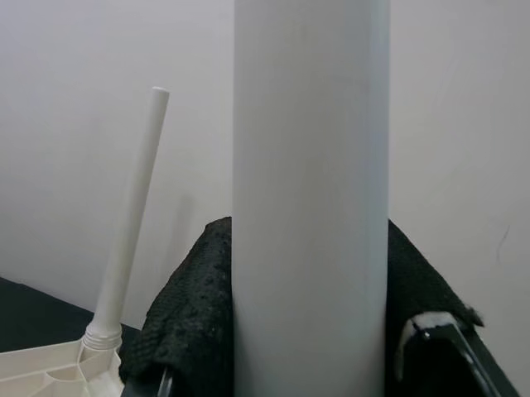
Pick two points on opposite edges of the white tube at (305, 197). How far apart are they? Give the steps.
True size ~ 2.9 cm
Endpoints: (234, 197), (387, 199)
Size in the image = sqrt((387 - 234)**2 + (199 - 197)**2) = 153 px
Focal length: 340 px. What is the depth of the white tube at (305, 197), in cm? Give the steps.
Depth = focal length * true size / size in the image = 340 * 2.9 / 153 = 6.4 cm
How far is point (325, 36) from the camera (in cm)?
5.9
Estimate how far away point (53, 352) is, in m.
0.455
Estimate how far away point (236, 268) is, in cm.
6.6
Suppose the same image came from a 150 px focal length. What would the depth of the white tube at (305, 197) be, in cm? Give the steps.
Depth = focal length * true size / size in the image = 150 * 2.9 / 153 = 2.8 cm
